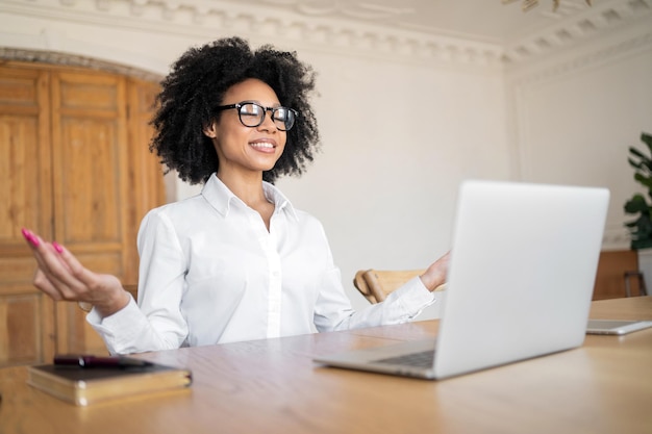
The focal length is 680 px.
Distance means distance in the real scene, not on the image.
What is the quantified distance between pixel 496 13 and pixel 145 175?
3207mm

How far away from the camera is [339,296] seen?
189 cm

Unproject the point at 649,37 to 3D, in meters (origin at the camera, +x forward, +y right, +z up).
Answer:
(5.42, 2.60, 1.44)

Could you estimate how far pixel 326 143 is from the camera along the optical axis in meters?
5.77

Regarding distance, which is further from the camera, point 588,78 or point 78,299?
point 588,78

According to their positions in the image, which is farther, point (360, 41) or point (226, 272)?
point (360, 41)

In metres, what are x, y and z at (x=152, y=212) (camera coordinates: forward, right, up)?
(1.69, -0.43, 0.01)

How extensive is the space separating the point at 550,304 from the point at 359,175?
16.4 feet

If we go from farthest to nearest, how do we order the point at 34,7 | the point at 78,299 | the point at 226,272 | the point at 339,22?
1. the point at 339,22
2. the point at 34,7
3. the point at 226,272
4. the point at 78,299

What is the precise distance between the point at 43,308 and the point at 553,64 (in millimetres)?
4827

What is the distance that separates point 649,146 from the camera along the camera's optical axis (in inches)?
195

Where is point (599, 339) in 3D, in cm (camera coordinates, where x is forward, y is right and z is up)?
(114, 46, -21)

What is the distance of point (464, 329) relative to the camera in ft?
2.59

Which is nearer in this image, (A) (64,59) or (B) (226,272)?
(B) (226,272)

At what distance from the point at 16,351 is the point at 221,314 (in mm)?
3668

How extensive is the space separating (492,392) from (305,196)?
4885mm

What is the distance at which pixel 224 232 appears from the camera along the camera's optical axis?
1709mm

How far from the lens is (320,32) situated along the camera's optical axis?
227 inches

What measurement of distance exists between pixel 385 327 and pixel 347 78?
4.65 metres

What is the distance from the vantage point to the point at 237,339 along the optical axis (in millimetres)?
1661

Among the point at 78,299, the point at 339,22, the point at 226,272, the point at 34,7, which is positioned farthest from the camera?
the point at 339,22

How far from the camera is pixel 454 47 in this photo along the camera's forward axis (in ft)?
20.9

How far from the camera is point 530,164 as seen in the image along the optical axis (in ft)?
21.5
